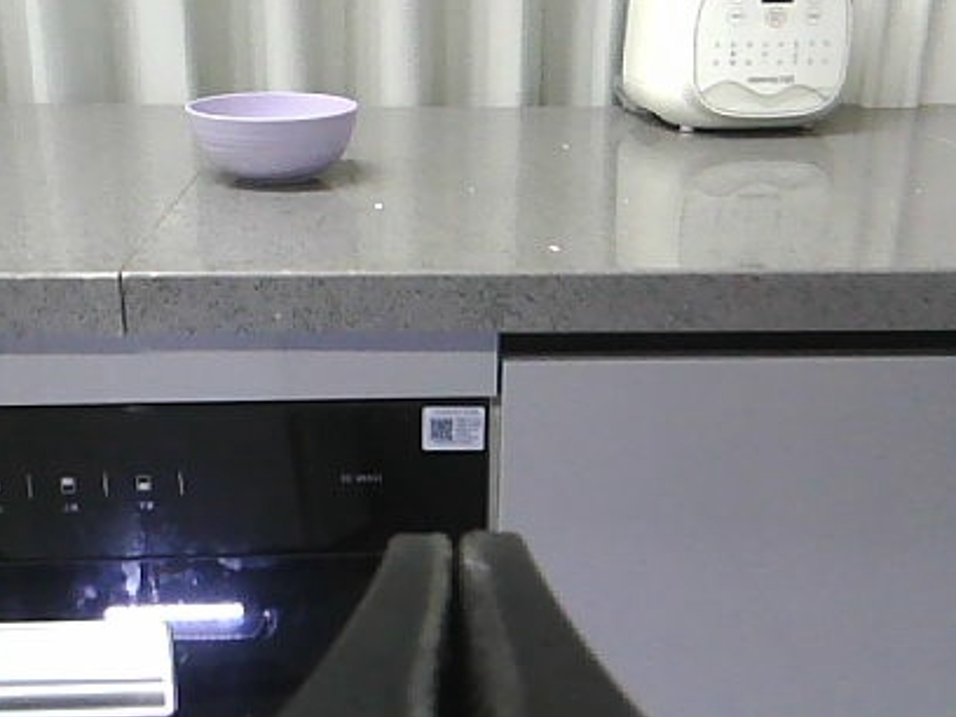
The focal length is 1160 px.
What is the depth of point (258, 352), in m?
0.715
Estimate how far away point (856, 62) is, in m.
1.297
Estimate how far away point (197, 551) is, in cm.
76.3
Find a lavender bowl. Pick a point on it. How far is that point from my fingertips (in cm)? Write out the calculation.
Where the fingertips would meet: at (461, 617), depth ≈ 12.0 cm
Lavender bowl: at (268, 137), depth ≈ 86.1 cm
Forward = object depth - fingertip depth = 86.1 - 12.0 = 74.1 cm
Right of the fingertips ≈ -14.2 cm
Down from the fingertips ≈ -17.1 cm
Total distance = √(forward² + right² + down²) = √(74.1² + (-14.2)² + (-17.1)²) = 77.4 cm
